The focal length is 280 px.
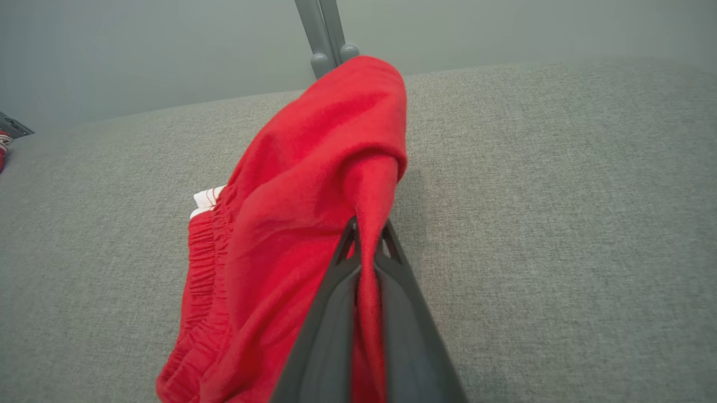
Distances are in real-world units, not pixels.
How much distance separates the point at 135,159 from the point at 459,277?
29.4cm

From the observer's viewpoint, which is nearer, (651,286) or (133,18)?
(651,286)

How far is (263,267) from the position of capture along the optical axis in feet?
0.417

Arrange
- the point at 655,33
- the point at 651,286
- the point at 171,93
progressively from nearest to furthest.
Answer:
the point at 651,286 → the point at 655,33 → the point at 171,93

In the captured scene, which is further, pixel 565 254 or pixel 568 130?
pixel 568 130

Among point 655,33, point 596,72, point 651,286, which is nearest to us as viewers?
point 651,286

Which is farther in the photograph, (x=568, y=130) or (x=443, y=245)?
(x=568, y=130)

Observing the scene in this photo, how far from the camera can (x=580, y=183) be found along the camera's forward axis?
0.561ft

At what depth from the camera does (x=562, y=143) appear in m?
0.189

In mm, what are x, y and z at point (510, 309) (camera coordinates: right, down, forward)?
(78, 56, 140)

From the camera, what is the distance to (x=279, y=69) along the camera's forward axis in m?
0.533

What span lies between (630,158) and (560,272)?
101mm

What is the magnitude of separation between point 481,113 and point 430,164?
0.065 meters

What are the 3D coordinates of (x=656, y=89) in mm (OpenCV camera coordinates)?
(235, -87, 206)

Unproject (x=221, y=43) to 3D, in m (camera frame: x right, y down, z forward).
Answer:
(-0.246, -0.281, 0.489)

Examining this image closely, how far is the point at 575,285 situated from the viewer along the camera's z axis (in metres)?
0.141

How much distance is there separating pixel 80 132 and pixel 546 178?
1.529ft

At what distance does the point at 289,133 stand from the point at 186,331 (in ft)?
0.400

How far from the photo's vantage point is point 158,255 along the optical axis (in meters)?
0.187

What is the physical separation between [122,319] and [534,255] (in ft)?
0.822

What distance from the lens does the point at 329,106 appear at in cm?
12.3

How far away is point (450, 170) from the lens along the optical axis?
0.189 m

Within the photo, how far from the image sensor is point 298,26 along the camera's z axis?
467mm
